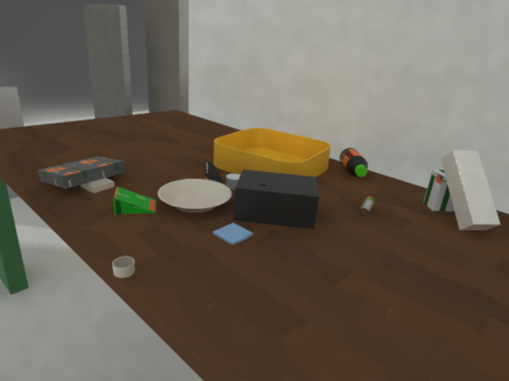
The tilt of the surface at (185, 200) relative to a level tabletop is 0 degrees.
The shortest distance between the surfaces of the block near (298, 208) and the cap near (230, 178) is 1.9 inches.
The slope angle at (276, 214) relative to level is 90 degrees.
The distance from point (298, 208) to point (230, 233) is 5.5 inches.
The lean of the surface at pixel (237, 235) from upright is 89 degrees.
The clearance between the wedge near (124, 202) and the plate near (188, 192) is 0.9 inches.
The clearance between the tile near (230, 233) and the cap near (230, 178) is 6.7 inches.
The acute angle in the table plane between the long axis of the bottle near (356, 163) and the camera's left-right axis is 88 degrees.
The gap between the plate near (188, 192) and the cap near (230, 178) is 1.3 inches.
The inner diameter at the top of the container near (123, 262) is 1.1 inches.
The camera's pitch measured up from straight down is 67 degrees.
